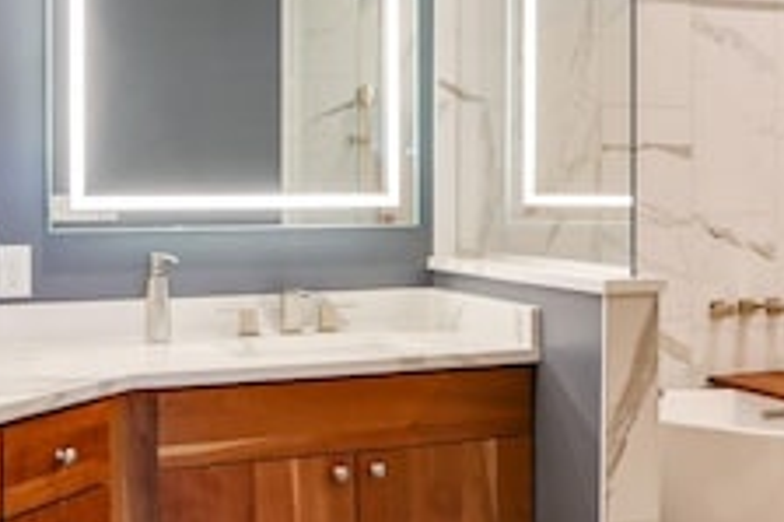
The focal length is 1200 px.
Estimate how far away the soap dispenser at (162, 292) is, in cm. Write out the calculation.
Edge pixels: (163, 252), (155, 343)
Actual size ≈ 21.7 cm
Apparent size = √((163 - 155)² + (343 - 252)²) = 91 px
Distance = focal length · actual size / apparent size = 1200 · 21.7 / 91 = 286.2 cm
